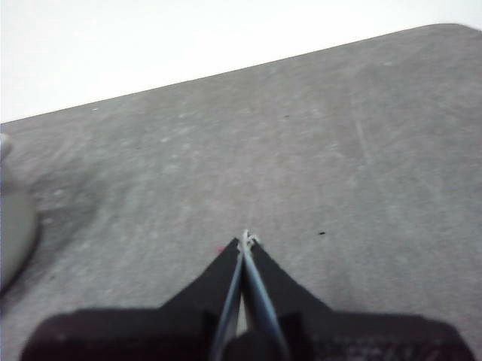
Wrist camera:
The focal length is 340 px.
How far forward until the jaws are level with the pot at pixel (13, 226)? Reply in plain English. Answer: To be level with the pot at pixel (13, 226), the gripper must still advance 15.7 cm.
Align with the pot at pixel (13, 226): left or right? Reply in plain English. Answer: To reach the pot at pixel (13, 226), the hand has to go left.
